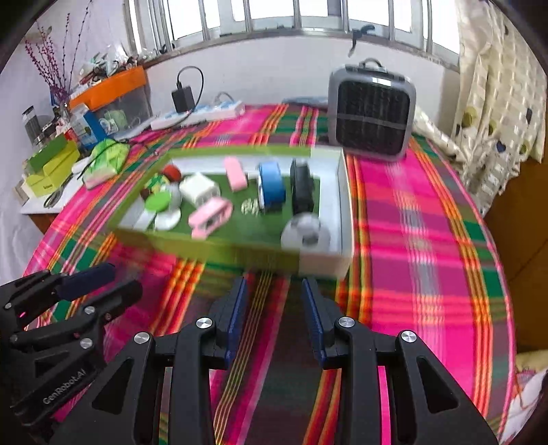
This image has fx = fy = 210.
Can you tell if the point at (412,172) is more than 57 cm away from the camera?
no
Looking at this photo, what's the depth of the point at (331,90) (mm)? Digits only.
219
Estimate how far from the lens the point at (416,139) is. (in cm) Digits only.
32.8
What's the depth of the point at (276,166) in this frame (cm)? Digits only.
21.9
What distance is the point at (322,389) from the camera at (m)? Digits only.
0.107
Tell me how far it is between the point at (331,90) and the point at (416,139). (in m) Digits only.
0.246
